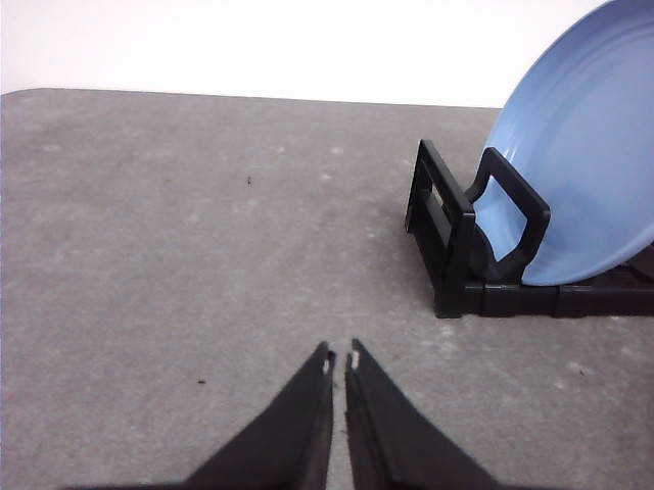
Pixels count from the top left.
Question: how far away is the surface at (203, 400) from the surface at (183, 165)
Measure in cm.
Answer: approximately 30.3 centimeters

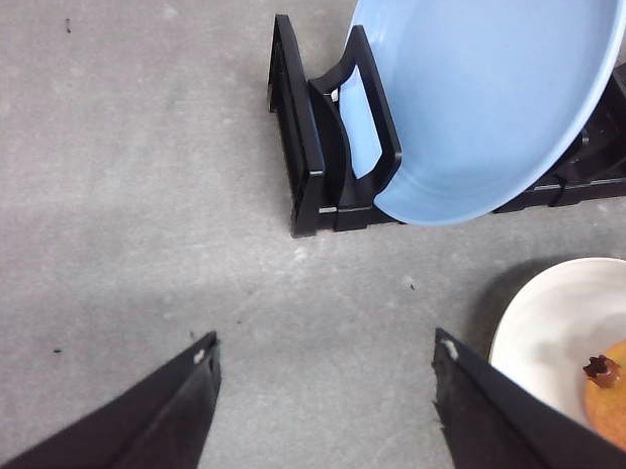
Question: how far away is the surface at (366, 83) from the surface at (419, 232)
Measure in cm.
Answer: approximately 11.4 centimeters

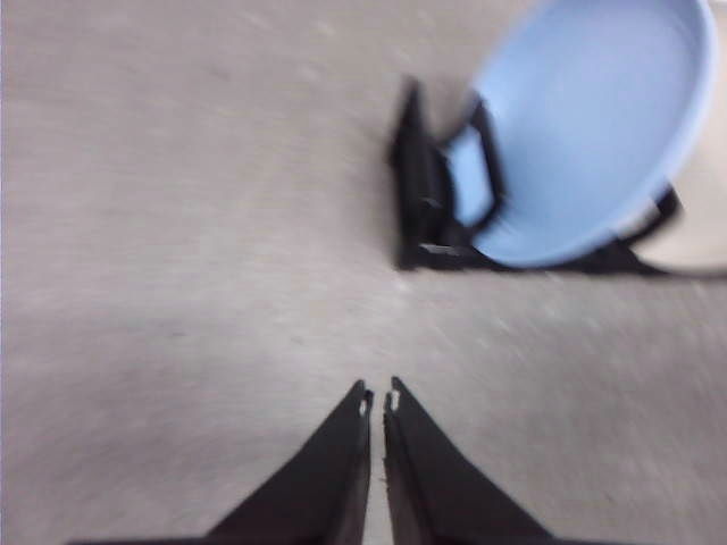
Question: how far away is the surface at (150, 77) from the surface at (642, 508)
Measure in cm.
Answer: approximately 48.6 centimeters

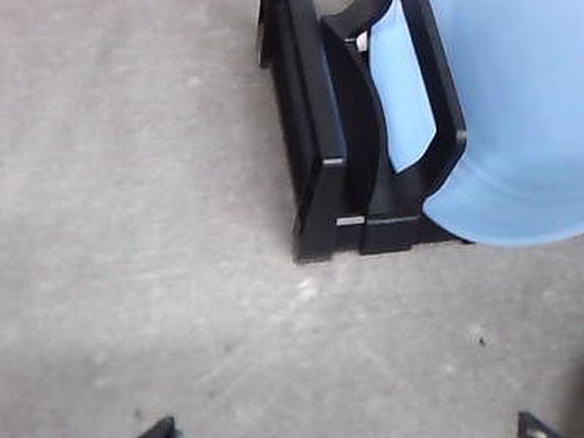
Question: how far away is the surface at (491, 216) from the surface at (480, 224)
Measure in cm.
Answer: approximately 0.6 centimeters

